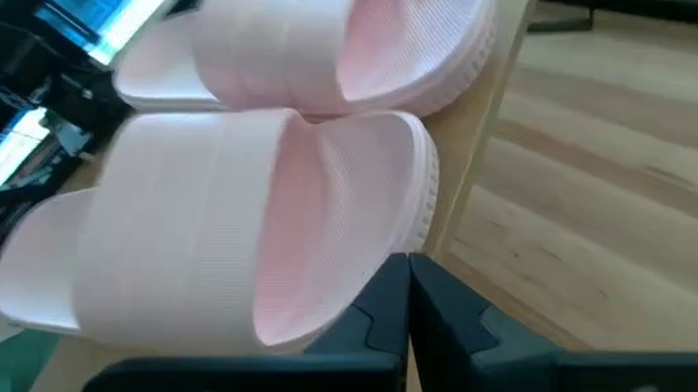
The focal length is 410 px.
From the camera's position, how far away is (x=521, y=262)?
0.28 meters

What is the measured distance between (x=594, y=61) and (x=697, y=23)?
0.07m

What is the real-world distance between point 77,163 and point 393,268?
0.70 m

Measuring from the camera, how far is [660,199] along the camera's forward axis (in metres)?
0.25

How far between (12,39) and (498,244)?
641 millimetres

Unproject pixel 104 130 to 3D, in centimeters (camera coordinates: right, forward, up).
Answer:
(-37.8, 65.5, 10.1)

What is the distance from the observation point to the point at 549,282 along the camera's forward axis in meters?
0.26

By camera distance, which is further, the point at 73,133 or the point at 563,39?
the point at 73,133

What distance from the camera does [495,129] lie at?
0.33m

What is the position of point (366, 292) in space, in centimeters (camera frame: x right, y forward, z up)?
(0.3, 8.0, -1.9)

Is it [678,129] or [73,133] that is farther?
[73,133]

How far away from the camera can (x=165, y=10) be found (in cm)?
73.5

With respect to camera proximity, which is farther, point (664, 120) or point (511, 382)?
point (664, 120)

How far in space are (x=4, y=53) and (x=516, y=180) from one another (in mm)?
635

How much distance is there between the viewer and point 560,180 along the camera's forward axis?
0.29 metres

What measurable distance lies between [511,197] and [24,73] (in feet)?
2.07

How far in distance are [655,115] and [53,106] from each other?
2.413 ft

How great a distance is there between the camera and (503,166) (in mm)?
314

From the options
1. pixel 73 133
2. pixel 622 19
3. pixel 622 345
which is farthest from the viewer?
pixel 73 133

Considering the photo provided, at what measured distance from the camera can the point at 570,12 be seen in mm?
345

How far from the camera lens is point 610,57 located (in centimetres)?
31.1

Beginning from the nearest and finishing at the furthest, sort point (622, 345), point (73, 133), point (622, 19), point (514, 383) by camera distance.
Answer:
1. point (514, 383)
2. point (622, 345)
3. point (622, 19)
4. point (73, 133)

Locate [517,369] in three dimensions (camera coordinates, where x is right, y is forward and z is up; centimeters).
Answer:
(1.8, 4.2, -1.8)
